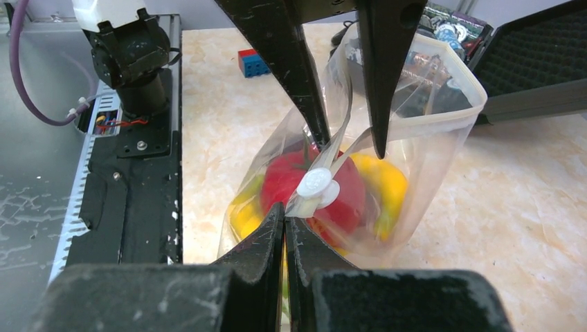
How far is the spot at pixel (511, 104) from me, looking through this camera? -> 0.388 m
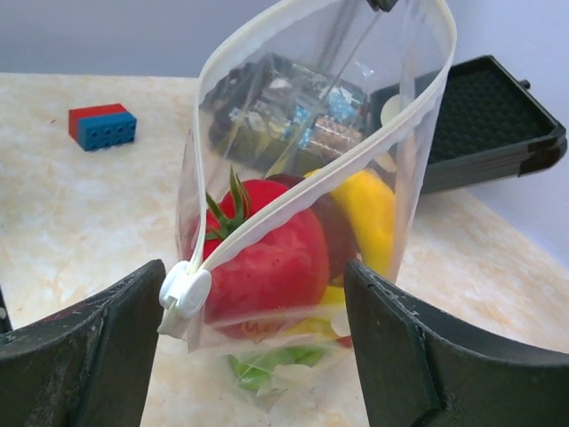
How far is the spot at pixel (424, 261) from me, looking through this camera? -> 0.497 m
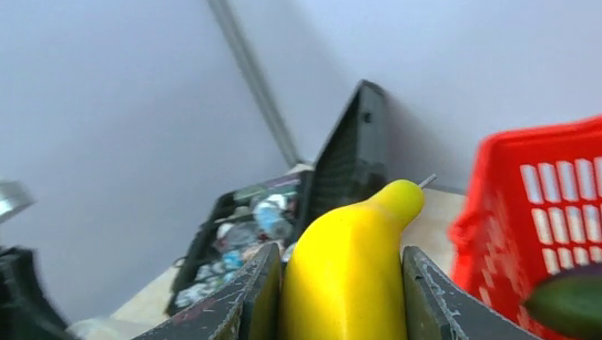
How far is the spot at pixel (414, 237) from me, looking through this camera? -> 0.737 m
